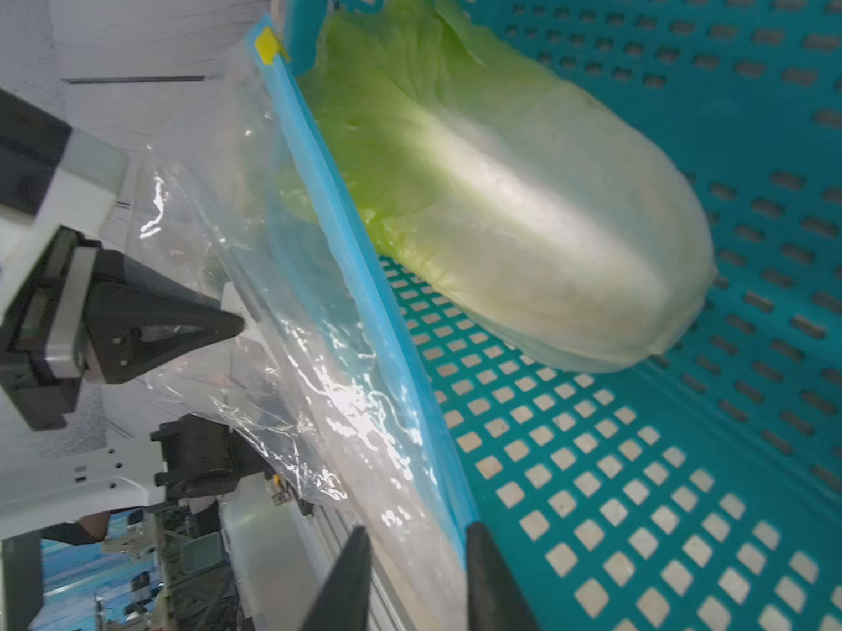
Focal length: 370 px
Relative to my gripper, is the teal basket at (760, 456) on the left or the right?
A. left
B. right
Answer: B.
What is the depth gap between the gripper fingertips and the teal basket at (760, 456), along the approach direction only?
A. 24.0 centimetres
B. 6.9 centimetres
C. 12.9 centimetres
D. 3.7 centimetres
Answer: D.
